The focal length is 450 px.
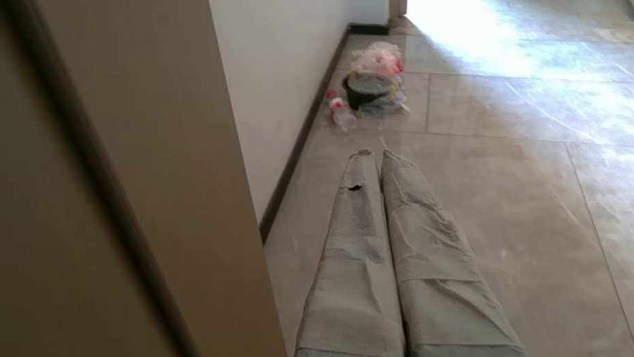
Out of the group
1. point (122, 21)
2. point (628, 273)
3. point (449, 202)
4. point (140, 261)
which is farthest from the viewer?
point (449, 202)

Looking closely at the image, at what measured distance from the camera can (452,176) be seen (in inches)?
46.88

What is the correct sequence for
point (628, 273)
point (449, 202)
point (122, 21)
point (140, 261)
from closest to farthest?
1. point (122, 21)
2. point (140, 261)
3. point (628, 273)
4. point (449, 202)

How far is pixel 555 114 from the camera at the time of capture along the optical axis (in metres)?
1.398

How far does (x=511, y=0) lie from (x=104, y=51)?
2438 millimetres

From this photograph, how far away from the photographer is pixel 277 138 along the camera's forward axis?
112.9 cm

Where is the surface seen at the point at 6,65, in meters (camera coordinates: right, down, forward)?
(-0.149, -0.054, 0.223)

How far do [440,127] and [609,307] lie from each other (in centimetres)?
70.1

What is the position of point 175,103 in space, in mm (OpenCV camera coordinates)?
(-106, -56, 343)

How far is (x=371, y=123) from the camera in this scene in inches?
56.24

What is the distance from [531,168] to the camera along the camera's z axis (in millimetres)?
1195

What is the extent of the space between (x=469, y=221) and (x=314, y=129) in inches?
22.88

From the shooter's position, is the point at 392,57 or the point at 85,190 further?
the point at 392,57

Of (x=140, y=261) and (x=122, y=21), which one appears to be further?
(x=140, y=261)

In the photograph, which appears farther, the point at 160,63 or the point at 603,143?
the point at 603,143

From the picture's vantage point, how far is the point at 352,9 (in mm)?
1950

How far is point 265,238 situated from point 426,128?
0.634 metres

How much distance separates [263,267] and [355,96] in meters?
0.959

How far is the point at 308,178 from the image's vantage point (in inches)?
48.31

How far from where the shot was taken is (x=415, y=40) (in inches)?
75.78

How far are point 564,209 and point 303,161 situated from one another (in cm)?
69.1

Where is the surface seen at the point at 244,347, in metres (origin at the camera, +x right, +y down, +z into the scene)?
(-0.084, 0.196, 0.523)

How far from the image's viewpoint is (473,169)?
121.1 centimetres
